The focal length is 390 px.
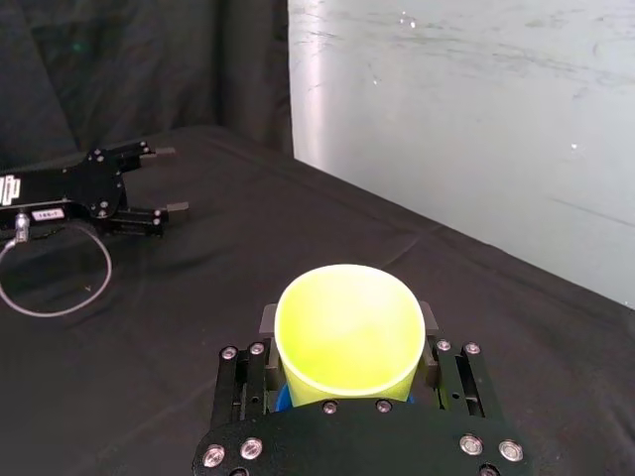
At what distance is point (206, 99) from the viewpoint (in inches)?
31.64

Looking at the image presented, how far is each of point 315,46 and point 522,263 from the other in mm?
716

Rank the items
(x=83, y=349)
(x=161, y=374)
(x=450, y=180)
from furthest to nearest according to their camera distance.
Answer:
(x=450, y=180) > (x=83, y=349) > (x=161, y=374)

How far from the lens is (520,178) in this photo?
25.33 inches

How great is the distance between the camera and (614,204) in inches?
21.75

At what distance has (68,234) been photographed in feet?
1.54

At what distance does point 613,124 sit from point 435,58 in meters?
0.30

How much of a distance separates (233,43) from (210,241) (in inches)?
20.34

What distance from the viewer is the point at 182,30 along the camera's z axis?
71.1 centimetres

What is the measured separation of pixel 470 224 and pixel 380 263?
41.4 centimetres

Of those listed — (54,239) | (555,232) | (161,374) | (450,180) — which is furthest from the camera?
(450,180)

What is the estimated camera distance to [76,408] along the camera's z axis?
0.919 feet

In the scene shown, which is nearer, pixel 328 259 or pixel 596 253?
pixel 328 259

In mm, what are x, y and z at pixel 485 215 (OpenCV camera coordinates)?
(305, -53, 723)

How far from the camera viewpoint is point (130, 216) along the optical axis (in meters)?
0.33

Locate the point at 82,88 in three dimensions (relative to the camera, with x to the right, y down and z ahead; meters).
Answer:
(-0.407, -0.266, 0.661)

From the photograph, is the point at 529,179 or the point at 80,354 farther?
the point at 529,179

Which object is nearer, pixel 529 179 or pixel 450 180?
pixel 529 179

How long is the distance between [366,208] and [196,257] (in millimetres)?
220

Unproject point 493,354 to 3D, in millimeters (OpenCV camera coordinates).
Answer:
(138, 88, 311)

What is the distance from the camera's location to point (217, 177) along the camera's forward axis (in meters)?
0.60

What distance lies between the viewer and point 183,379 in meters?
0.30

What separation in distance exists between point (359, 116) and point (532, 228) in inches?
16.93
